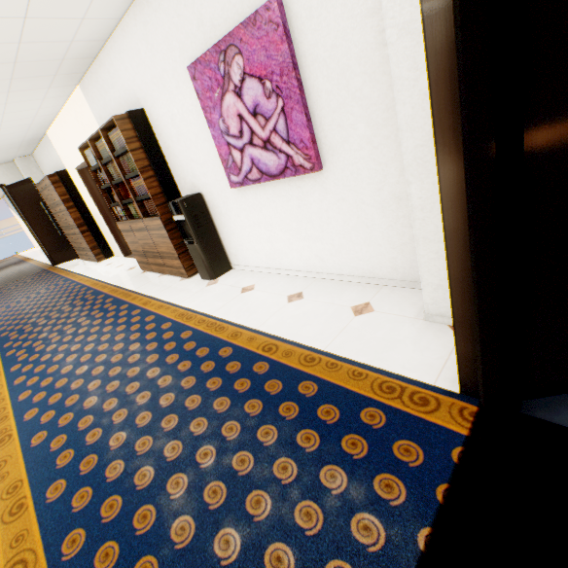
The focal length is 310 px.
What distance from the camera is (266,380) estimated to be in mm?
2096

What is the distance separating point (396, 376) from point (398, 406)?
20cm

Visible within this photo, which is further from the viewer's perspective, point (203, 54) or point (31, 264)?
point (31, 264)

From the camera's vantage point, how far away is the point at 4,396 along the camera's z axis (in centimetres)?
304

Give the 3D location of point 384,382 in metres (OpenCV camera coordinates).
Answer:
(0.57, 0.56, 1.77)

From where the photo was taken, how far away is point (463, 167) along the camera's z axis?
1043mm

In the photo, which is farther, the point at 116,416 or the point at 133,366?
the point at 133,366

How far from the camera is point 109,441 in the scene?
205 centimetres

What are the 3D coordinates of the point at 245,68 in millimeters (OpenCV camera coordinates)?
(-311, -1757, 2498)

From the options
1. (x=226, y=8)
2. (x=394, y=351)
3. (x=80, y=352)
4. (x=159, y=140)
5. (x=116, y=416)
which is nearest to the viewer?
(x=394, y=351)

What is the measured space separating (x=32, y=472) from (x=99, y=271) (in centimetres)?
563

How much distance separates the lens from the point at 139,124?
151 inches

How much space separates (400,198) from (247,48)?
1672 millimetres

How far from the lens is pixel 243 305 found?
3.22 meters

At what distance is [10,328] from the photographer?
5.03 metres

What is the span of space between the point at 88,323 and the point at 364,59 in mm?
4254

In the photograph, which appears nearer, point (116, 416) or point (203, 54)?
point (116, 416)

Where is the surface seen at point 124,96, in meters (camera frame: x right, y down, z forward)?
(-2.07, -2.44, 4.02)

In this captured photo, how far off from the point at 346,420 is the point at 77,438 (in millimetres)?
1847

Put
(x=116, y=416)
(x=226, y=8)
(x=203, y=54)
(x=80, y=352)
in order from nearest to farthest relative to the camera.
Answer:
(x=116, y=416)
(x=226, y=8)
(x=203, y=54)
(x=80, y=352)

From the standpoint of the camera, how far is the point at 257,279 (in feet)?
12.3

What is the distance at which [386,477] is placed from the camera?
1332 mm

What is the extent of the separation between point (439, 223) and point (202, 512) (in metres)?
1.89
